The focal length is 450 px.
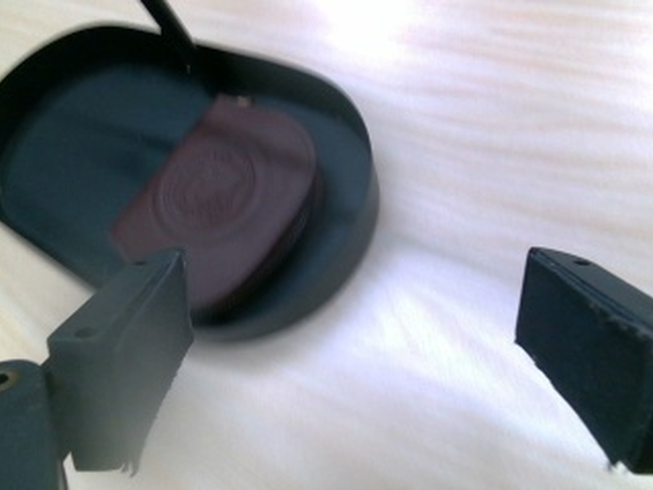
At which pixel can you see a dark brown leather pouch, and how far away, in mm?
(223, 205), 212 mm

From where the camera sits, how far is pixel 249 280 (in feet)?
0.67

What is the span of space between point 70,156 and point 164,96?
77 millimetres

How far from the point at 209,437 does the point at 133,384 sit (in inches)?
5.56

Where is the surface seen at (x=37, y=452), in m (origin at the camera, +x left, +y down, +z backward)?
(0.033, 0.024, -0.049)

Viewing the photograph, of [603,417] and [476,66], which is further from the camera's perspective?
[476,66]

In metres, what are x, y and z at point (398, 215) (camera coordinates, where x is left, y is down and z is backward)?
(-0.036, -0.015, -0.221)

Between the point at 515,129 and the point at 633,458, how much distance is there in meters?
0.19

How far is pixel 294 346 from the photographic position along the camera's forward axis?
0.672 feet

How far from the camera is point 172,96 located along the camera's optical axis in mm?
296

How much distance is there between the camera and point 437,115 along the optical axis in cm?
24.0

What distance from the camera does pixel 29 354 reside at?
23.8cm

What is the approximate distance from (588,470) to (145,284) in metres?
0.17

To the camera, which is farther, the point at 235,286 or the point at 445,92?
the point at 445,92

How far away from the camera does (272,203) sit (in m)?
0.21

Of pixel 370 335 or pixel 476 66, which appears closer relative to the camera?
pixel 370 335

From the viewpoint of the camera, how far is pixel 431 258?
0.21 metres

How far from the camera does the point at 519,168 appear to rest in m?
0.22
